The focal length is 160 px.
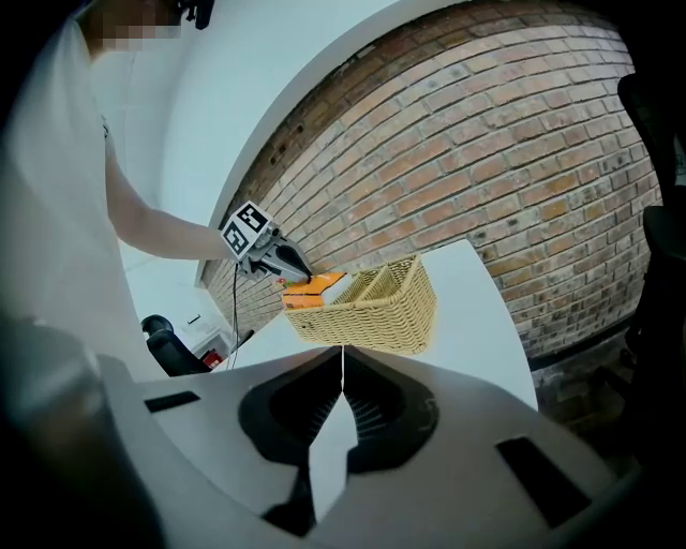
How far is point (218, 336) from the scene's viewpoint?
185.2 centimetres

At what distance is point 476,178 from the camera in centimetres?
34.1

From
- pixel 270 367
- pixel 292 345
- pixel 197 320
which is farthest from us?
pixel 197 320

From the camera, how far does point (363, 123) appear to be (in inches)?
15.94

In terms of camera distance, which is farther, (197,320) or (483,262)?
(197,320)

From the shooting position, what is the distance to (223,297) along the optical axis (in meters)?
1.70

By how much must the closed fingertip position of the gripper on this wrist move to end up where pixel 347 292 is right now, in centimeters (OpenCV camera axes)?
(1.3, -1.8, 18.4)

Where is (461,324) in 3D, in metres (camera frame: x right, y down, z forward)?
(0.155, 0.068, 0.182)

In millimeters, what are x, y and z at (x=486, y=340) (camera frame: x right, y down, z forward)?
(158, 76, 139)

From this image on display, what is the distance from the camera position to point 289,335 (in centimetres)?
45.7

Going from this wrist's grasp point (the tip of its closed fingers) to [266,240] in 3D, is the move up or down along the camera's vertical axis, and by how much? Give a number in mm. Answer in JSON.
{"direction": "up", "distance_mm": 116}

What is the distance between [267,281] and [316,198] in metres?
0.67

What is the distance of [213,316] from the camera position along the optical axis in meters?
1.95

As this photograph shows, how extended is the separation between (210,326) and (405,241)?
263.3 cm

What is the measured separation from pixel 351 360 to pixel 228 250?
0.34 m

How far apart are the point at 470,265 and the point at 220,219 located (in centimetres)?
130.6

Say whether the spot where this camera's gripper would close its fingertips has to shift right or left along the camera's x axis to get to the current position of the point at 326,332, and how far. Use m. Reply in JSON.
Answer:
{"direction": "left", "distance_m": 0.026}

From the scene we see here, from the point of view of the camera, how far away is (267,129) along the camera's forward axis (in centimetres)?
46.3

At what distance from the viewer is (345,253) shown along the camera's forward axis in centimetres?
64.5

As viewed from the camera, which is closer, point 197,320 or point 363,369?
point 363,369

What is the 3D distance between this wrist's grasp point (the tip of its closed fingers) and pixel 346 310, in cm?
10.7

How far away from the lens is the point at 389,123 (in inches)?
14.79

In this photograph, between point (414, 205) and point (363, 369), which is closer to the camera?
point (363, 369)

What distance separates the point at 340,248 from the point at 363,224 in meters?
0.14

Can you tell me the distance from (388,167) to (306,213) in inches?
14.66

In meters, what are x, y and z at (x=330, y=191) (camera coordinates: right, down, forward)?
(-0.050, -0.299, 0.560)

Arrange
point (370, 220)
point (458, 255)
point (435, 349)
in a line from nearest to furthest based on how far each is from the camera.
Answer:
point (435, 349) < point (458, 255) < point (370, 220)
